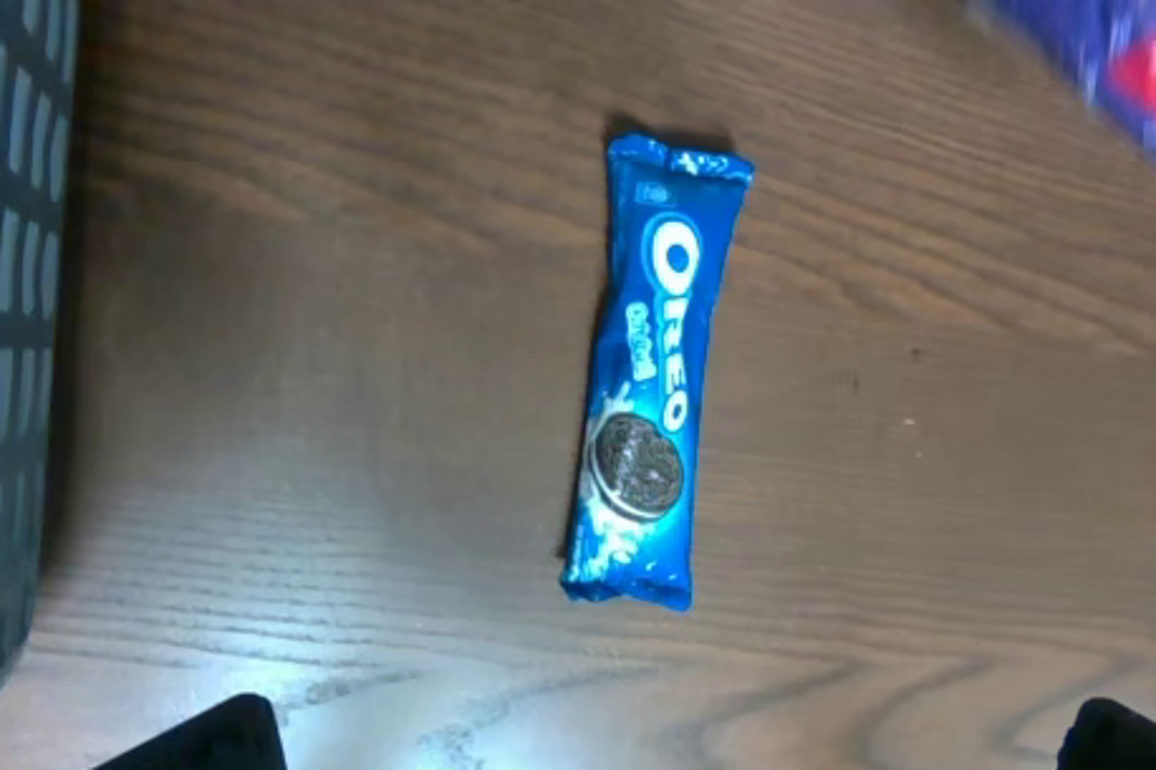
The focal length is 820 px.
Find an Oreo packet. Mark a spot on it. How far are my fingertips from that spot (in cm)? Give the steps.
Where the fingertips would meet: pixel (656, 746), depth: about 9.5 cm
Oreo packet: pixel (677, 188), depth: about 34.2 cm
Forward = object depth - fingertip depth = 34.2 - 9.5 = 24.7 cm
Right of the fingertips: about 0.6 cm
Down from the fingertips: about -14.6 cm
Straight-line distance = sqrt(forward^2 + right^2 + down^2) = sqrt(24.7^2 + 0.6^2 + (-14.6)^2) = 28.7 cm
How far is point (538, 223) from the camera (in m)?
0.350
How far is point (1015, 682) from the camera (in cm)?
45.9
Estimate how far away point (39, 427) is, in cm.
27.6
